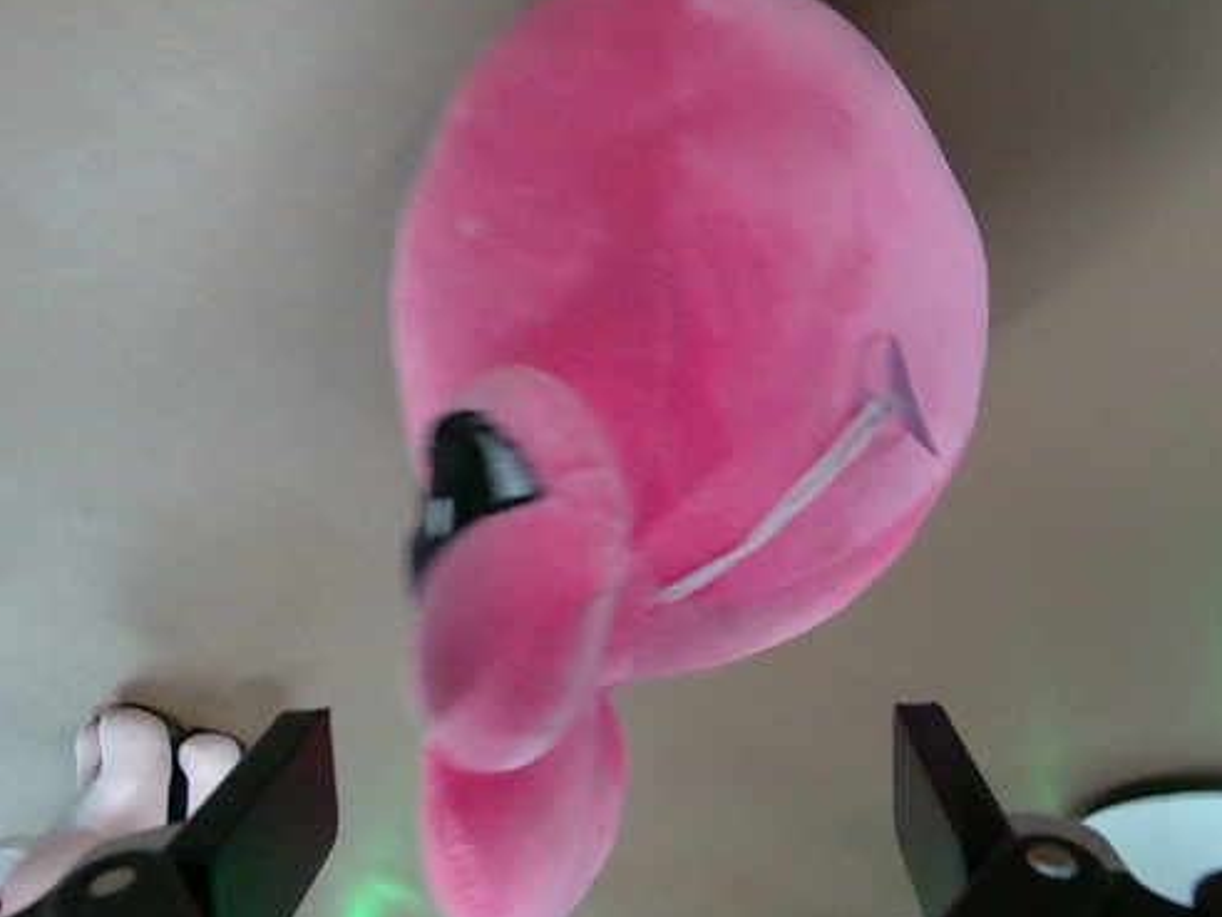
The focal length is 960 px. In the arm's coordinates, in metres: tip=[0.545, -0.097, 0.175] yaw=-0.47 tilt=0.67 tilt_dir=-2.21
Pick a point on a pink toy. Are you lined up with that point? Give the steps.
Pink toy: at (691, 282)
Going straight down, the gripper lands at: (644, 556)
Offset right in the picture ≈ 0.004 m
Offset up in the picture ≈ 0.036 m
Picture right, in the arm's axes = (cos(yaw), sin(yaw)) = (cos(-0.47), sin(-0.47)) = (0.892, -0.453)
Picture up, in the arm's axes = (-sin(yaw), cos(yaw)) = (0.453, 0.892)
Move = offset right × picture right + offset up × picture up = 0.004 × (0.892, -0.453) + 0.036 × (0.453, 0.892) = (0.020, 0.030) m
Goal = tip + move = (0.545, -0.097) + (0.020, 0.030) = (0.565, -0.067) m
Length of the move = √(0.020² + 0.030²) = 0.036 m
Lined up (within 0.02 m)? 0.036 ≥ 0.02, so no
